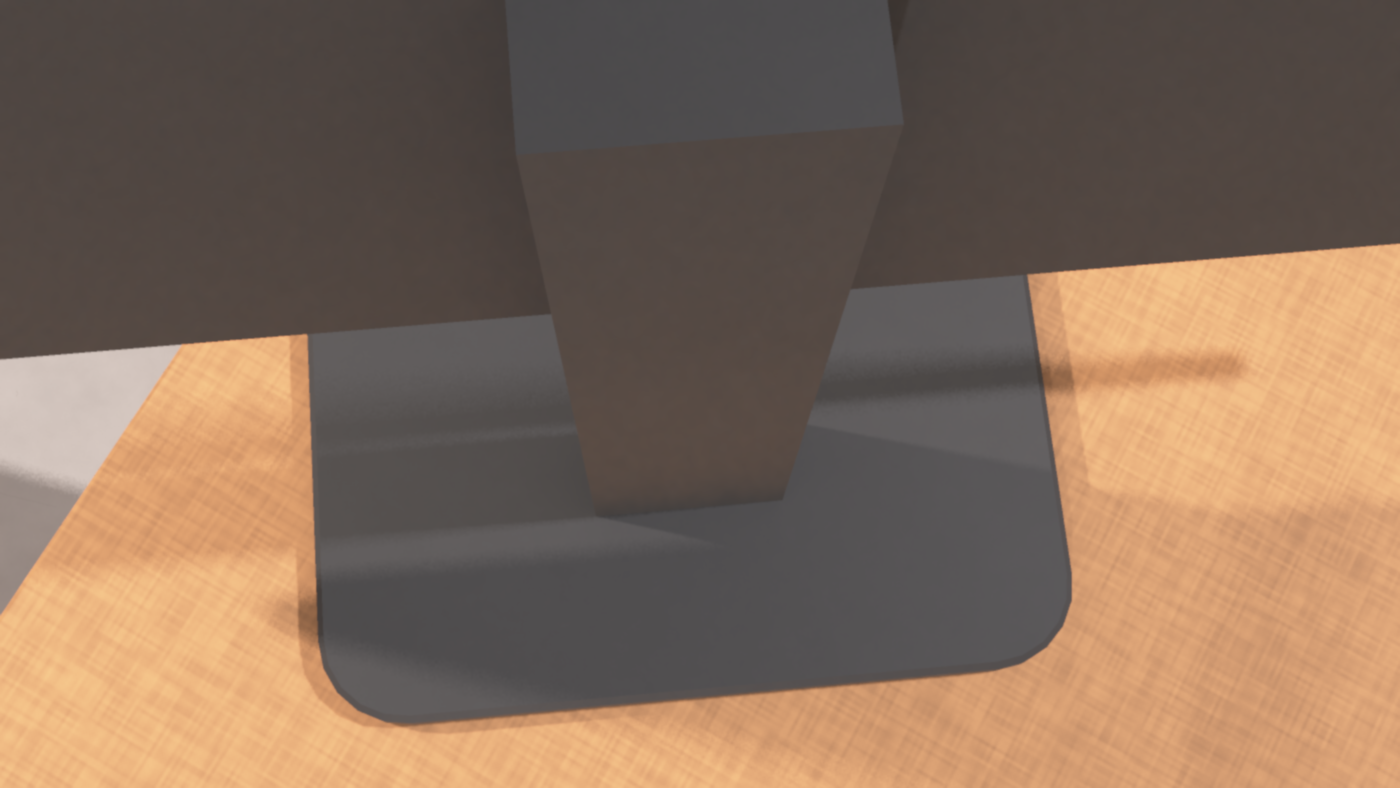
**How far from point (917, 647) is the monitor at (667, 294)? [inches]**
about 9 in

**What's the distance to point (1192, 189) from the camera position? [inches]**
about 14 in

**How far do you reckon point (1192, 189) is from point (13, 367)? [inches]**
about 48 in

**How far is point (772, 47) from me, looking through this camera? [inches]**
about 10 in

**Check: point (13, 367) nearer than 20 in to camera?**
no

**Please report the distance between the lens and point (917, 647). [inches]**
about 19 in

